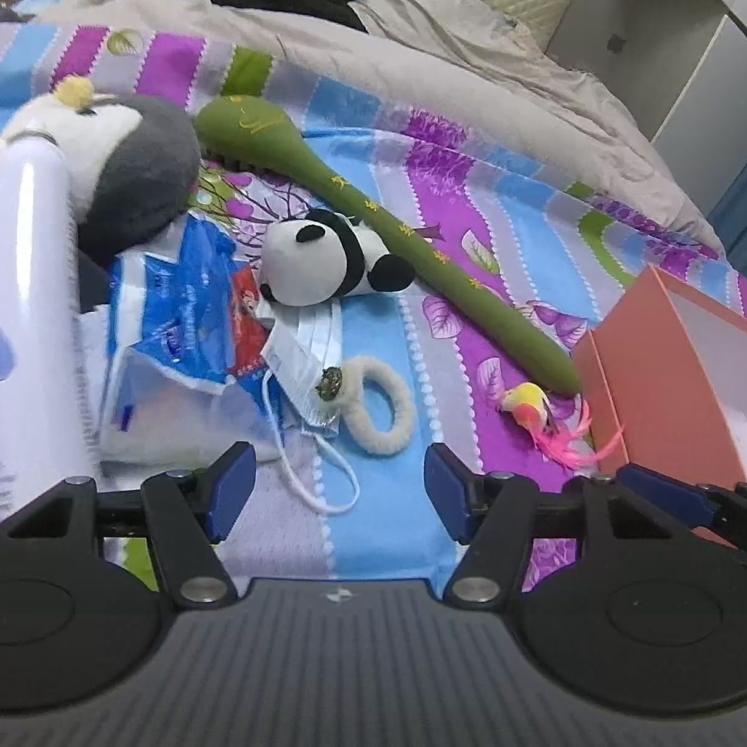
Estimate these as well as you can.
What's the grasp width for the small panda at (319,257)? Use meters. 0.063m
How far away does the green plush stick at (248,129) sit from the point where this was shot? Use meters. 0.395m
